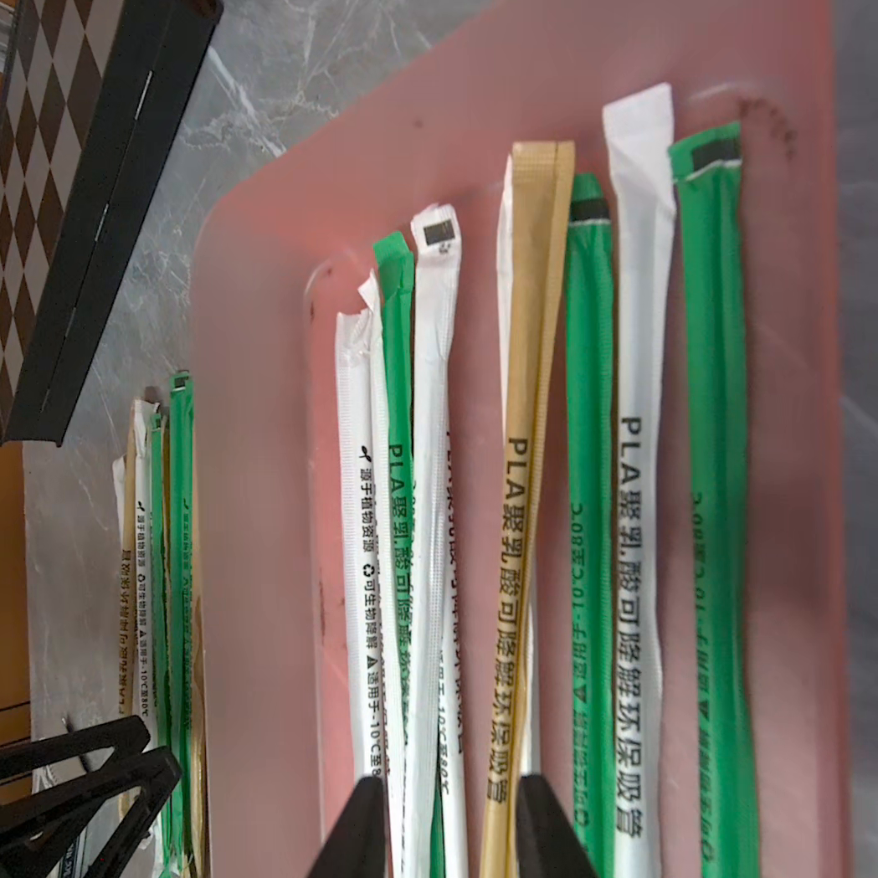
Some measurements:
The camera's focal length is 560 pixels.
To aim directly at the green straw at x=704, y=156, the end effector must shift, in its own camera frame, up.
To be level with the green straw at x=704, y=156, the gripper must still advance 7.5cm.
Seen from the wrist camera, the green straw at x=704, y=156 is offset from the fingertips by 5.3cm to the right.
